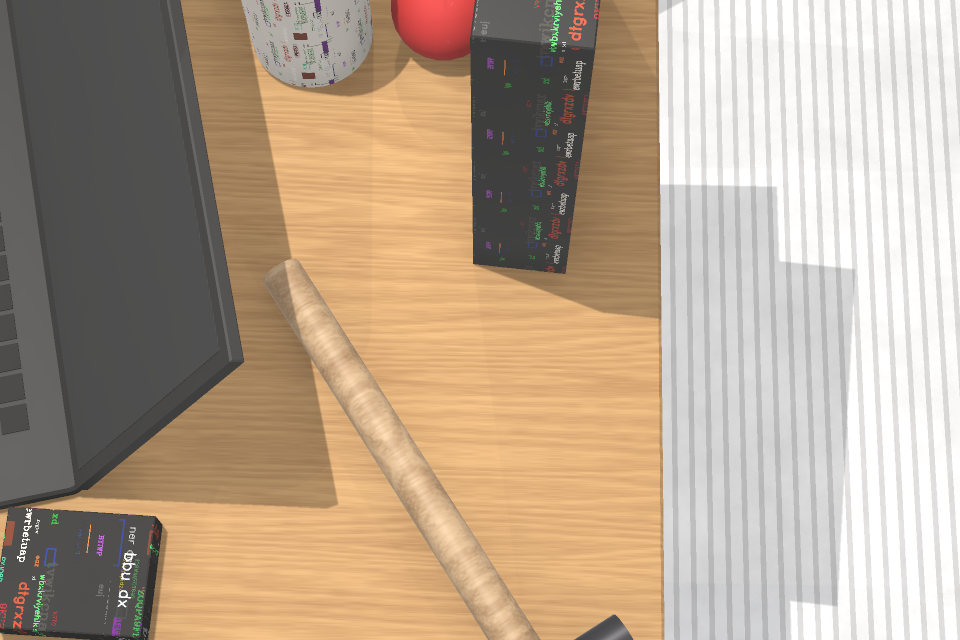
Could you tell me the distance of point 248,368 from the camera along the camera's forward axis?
3.494ft

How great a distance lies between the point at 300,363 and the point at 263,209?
0.336 ft

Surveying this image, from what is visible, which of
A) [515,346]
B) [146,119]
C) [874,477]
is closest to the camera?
[146,119]

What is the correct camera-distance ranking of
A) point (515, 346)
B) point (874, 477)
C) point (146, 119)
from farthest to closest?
point (874, 477)
point (515, 346)
point (146, 119)

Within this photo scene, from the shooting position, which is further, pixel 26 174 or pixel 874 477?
pixel 874 477

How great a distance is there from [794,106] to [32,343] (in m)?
0.987

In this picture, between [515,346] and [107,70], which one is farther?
[515,346]

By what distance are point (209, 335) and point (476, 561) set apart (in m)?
0.219

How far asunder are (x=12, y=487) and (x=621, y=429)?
0.357 m

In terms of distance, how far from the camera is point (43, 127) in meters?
1.073

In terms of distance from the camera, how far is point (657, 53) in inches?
44.53

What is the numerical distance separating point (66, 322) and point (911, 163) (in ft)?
3.371

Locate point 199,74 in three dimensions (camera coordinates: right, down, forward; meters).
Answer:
(-0.177, -0.155, 1.126)

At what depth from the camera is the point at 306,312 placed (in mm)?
1049

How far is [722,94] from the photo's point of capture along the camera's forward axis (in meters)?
1.821

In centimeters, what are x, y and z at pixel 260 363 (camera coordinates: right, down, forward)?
(-13.1, 2.6, 106.6)

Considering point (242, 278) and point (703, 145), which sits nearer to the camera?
point (242, 278)

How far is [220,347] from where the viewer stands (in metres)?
0.877

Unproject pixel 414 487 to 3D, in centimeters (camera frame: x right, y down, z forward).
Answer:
(-3.7, 9.6, 101.6)

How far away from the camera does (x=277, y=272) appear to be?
3.469 ft

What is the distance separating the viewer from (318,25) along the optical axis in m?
1.041

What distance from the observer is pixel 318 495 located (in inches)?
40.98

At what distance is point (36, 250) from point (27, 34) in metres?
0.136
